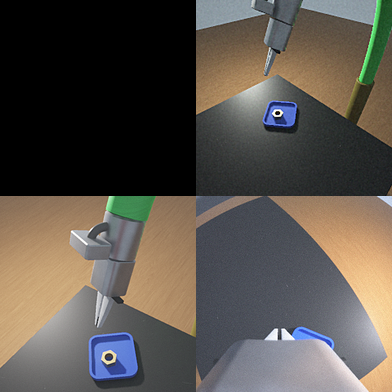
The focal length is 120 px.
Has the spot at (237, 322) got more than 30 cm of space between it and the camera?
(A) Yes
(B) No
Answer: A
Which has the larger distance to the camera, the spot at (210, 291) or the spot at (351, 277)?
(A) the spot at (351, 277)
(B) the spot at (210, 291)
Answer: A
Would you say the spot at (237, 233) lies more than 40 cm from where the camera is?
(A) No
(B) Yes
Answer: B
